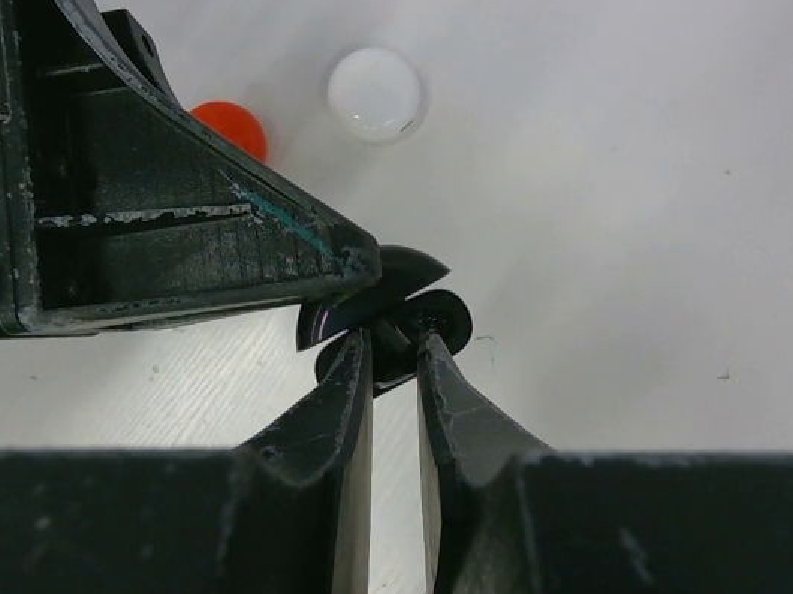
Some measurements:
Sideways, where's the small round orange-red disc at (x=228, y=118) compared to the fingertips?
Options: left: 0.090 m | right: 0.090 m
left: 0.090 m

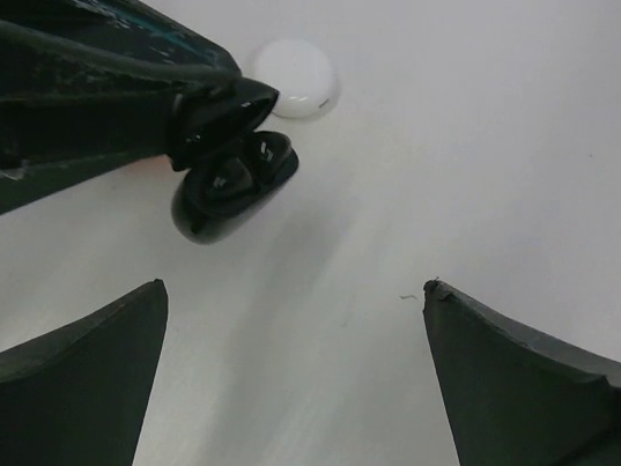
Sideways, where's the small black earbud at (x=233, y=182) compared to the fingertips?
Left: 0.018 m

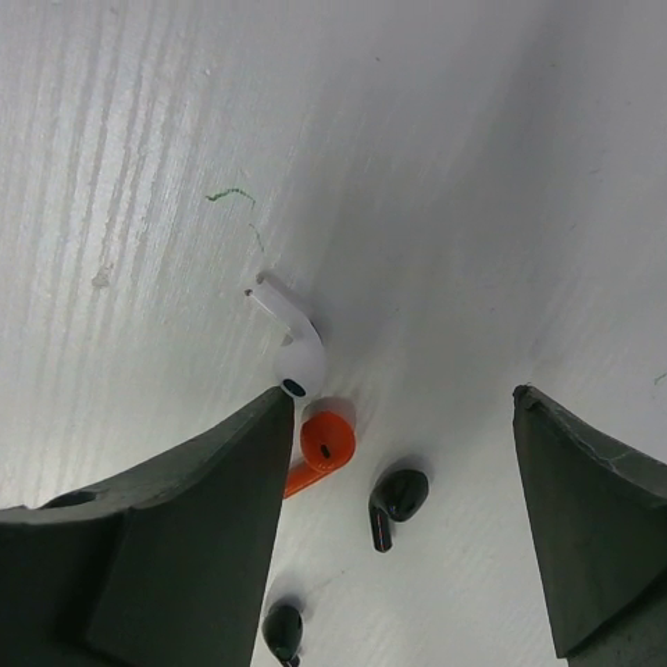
Sideways, where's the black earbud at (x=396, y=499) compared to the fingertips?
Left: 0.002 m

